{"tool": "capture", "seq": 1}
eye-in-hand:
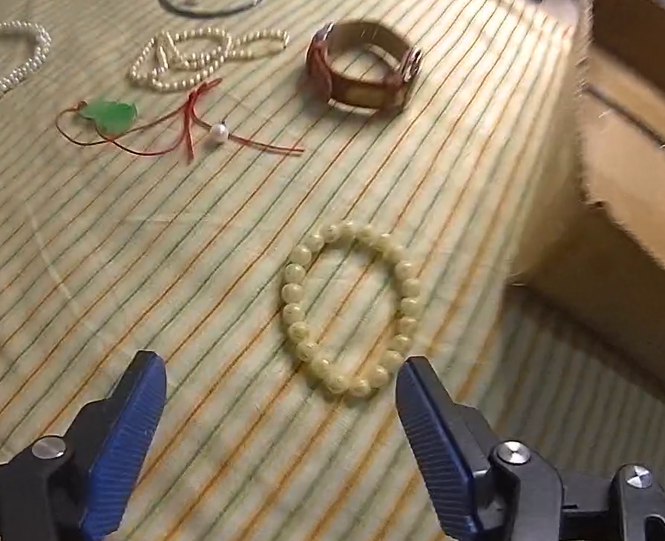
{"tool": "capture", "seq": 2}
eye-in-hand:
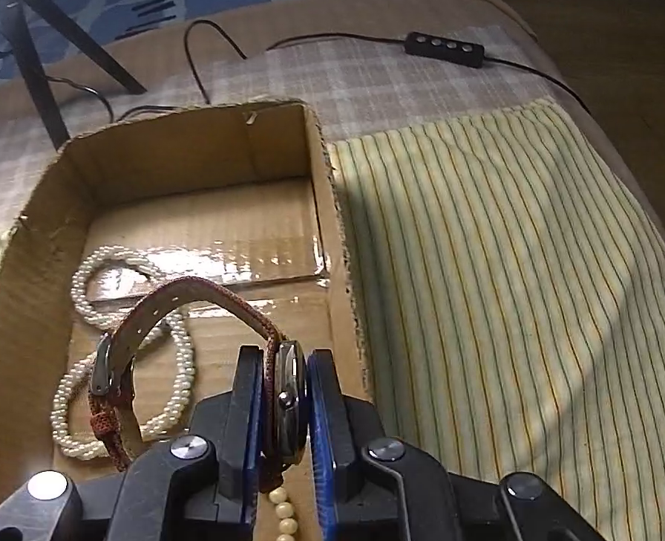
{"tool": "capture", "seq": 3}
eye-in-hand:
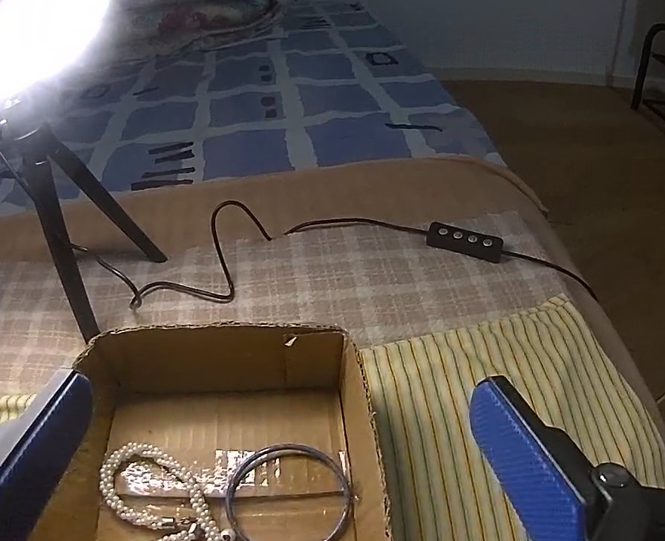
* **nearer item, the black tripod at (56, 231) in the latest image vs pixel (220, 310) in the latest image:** the black tripod at (56, 231) in the latest image
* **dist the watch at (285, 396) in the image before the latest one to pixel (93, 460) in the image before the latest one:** 16.3 centimeters
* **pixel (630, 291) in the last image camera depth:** 82.8 centimeters
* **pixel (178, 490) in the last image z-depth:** 24.3 centimeters
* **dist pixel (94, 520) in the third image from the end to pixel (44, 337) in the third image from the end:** 11.4 centimeters
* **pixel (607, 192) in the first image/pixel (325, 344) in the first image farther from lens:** pixel (607, 192) in the first image
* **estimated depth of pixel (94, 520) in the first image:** 6.0 centimeters
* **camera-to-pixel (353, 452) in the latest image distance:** 25.4 centimeters
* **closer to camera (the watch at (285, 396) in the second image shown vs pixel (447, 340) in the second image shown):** the watch at (285, 396) in the second image shown
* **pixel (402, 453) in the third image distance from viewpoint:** 26.9 centimeters
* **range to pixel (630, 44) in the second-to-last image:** 95.6 centimeters
